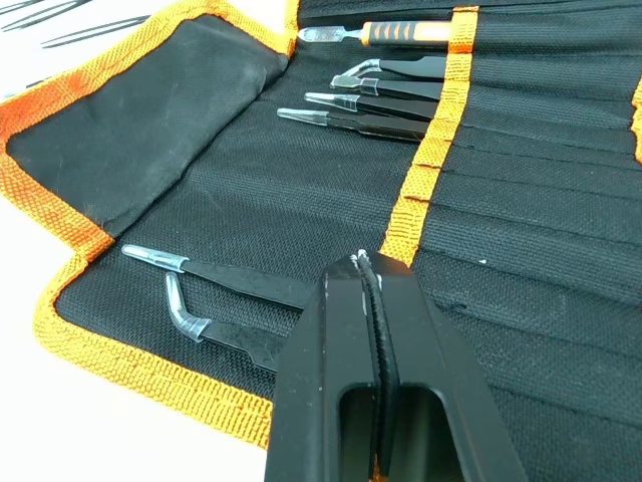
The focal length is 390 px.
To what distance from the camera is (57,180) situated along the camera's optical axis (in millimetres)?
128

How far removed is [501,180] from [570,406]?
68 millimetres

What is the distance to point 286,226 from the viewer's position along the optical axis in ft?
0.418

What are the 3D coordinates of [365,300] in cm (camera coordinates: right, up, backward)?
(0.8, -1.2, -7.4)

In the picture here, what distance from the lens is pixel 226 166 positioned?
0.494 feet

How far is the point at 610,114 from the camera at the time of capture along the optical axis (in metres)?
0.144

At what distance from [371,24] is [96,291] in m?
0.155

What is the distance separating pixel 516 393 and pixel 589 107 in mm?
117

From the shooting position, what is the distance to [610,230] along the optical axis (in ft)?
0.356

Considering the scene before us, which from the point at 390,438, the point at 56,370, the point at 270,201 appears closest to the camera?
the point at 390,438

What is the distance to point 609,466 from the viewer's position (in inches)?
3.06

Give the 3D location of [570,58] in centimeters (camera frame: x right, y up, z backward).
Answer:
(9.5, 6.8, -15.2)

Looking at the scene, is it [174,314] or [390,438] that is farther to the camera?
[174,314]

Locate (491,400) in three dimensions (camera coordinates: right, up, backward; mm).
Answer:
(24, -24, -58)

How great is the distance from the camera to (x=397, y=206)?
0.124 meters

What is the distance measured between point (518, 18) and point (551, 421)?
14.9 centimetres

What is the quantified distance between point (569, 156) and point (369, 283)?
95mm

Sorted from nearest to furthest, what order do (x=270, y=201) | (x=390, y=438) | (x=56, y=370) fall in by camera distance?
(x=390, y=438)
(x=56, y=370)
(x=270, y=201)

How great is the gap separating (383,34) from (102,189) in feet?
0.434

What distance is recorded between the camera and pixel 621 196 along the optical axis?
11.7cm

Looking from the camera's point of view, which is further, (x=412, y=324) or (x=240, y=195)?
(x=240, y=195)

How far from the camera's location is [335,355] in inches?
2.41

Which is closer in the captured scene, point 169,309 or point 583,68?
point 169,309
